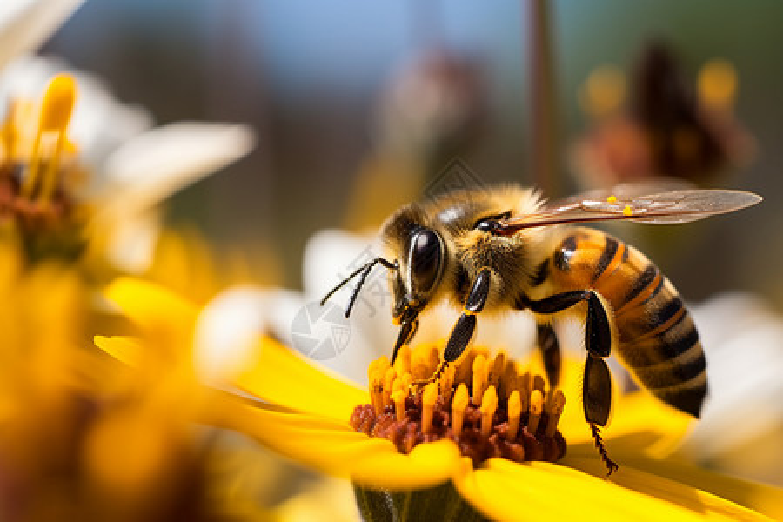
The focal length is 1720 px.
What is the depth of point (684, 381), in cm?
6.2
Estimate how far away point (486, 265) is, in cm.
6.1
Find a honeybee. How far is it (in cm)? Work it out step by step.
Pixel: (555, 281)
Endpoints: (381, 235), (691, 319)
Span in the image = sqrt((691 - 381)**2 + (319 - 235)**2) = 321 px
Physical span ~ 1.1 cm
Distance = focal length * physical span / span in the image = 1720 * 1.1 / 321 = 5.9 cm
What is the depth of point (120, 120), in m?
0.076
